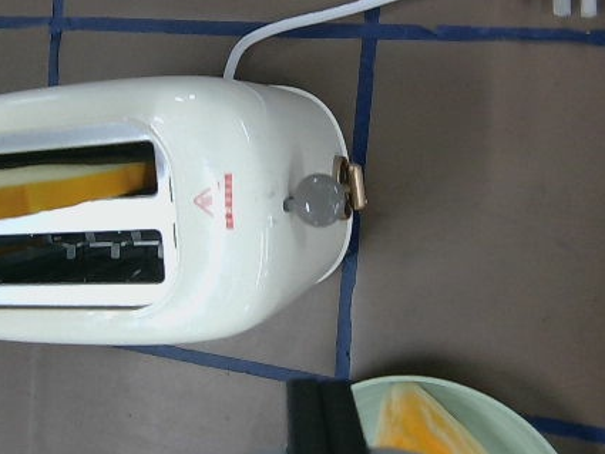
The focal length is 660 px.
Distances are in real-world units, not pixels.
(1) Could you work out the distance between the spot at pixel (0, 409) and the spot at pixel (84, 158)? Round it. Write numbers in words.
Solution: Thirty-two centimetres
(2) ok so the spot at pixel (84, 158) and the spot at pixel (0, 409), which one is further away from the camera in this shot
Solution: The spot at pixel (0, 409)
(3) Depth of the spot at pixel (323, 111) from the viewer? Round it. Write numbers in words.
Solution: Forty-two centimetres
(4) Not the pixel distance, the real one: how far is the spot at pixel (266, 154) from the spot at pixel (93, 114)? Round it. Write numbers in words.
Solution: Nine centimetres
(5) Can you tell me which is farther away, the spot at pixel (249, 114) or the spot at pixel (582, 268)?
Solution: The spot at pixel (582, 268)
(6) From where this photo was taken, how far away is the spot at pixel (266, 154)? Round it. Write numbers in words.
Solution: Twenty-nine centimetres
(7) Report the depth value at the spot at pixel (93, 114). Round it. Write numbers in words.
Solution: Thirty-one centimetres
